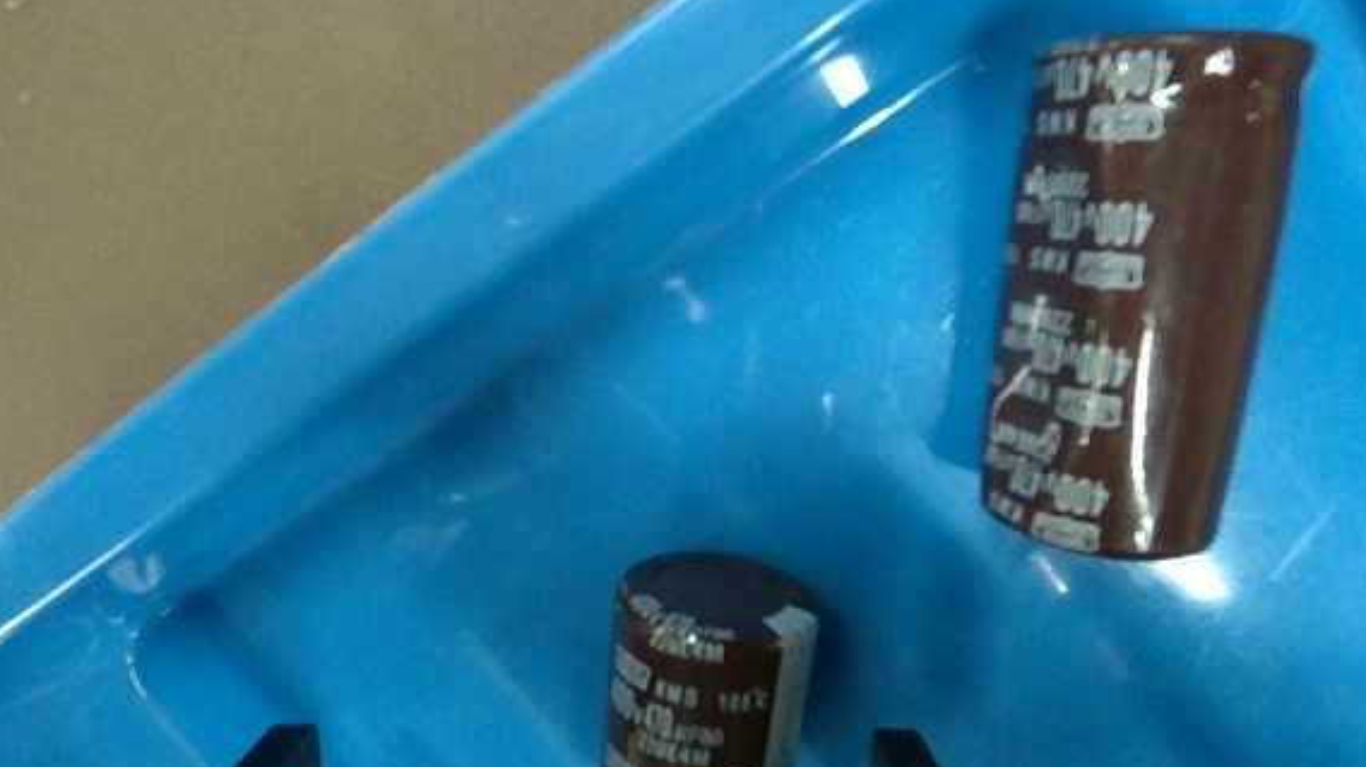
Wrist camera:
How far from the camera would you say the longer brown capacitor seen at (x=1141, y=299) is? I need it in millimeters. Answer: About 107 mm
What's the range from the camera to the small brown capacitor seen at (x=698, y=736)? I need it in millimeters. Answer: About 129 mm
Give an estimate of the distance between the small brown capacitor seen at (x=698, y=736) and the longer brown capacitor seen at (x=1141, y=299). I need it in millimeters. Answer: About 79 mm
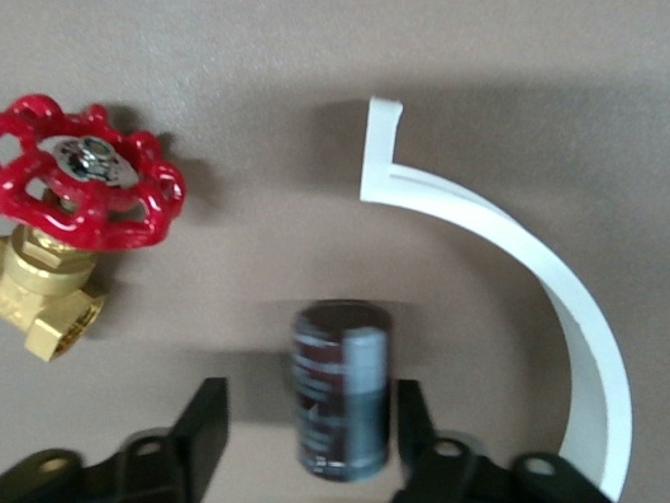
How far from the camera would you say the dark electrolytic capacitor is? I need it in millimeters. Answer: About 137 mm
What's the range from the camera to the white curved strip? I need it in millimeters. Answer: About 129 mm
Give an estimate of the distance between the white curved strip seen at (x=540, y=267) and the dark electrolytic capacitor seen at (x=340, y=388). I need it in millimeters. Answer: About 63 mm
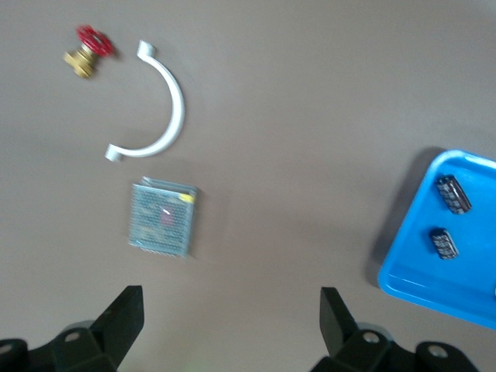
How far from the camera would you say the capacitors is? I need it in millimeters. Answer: About 490 mm
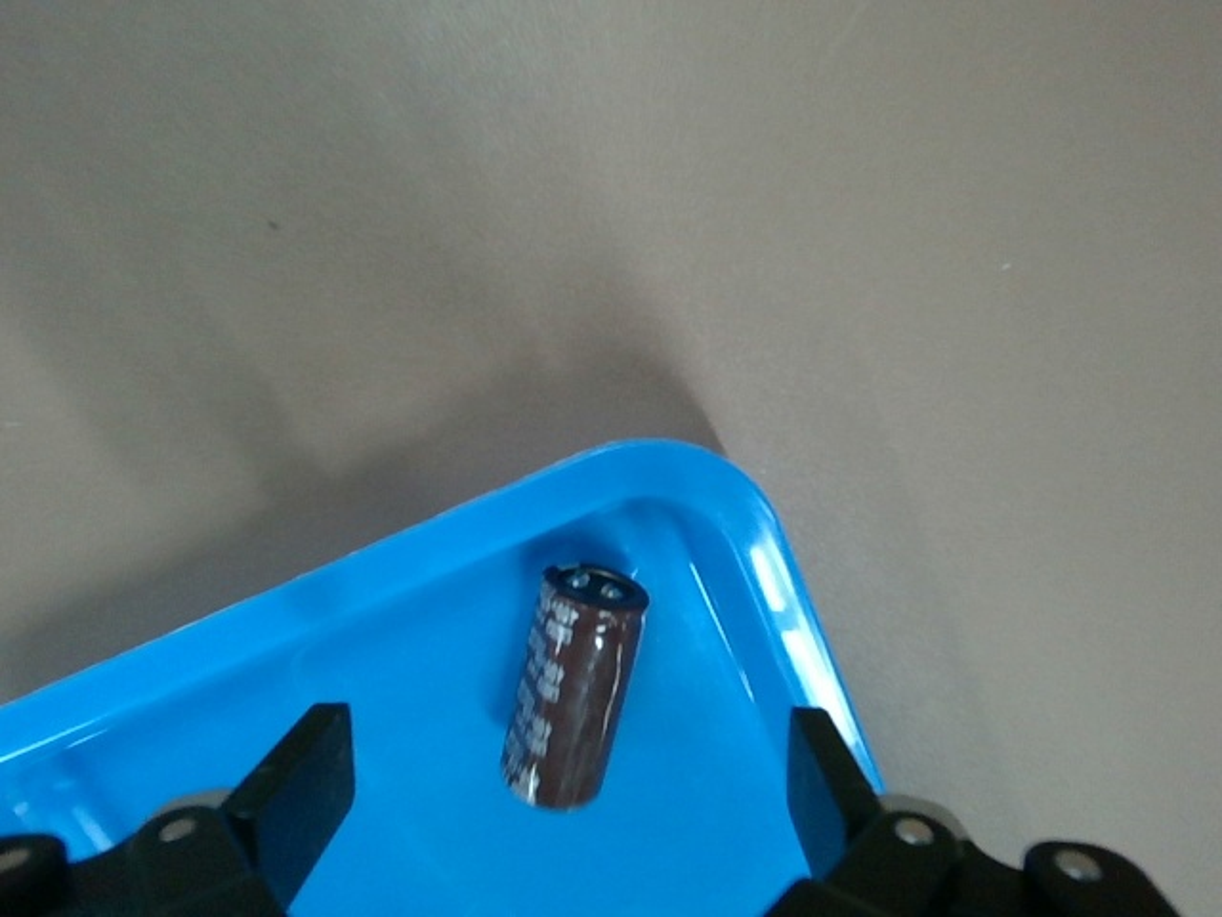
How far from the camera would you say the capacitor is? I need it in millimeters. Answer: About 190 mm
